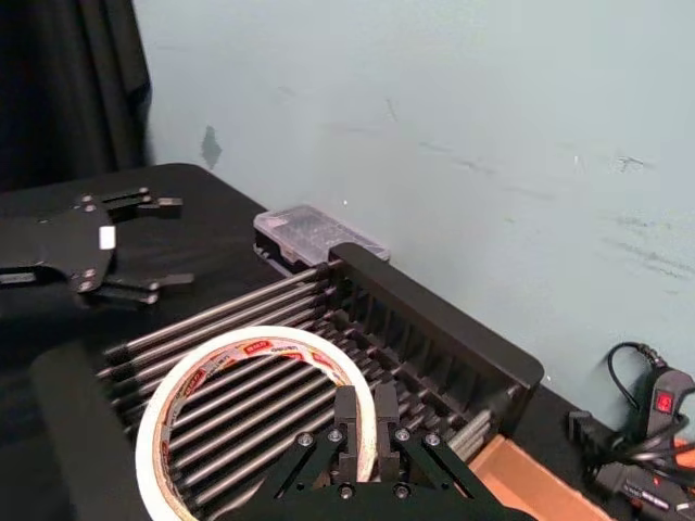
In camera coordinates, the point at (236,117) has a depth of 67.2 cm.
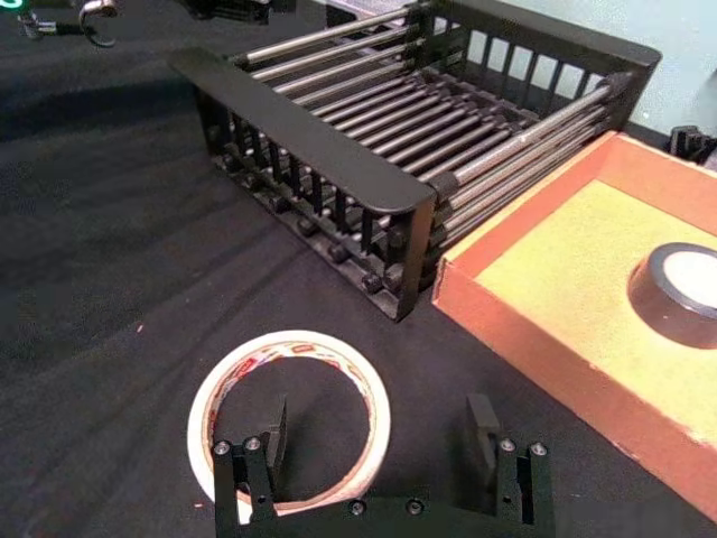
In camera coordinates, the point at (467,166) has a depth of 22.1 cm.
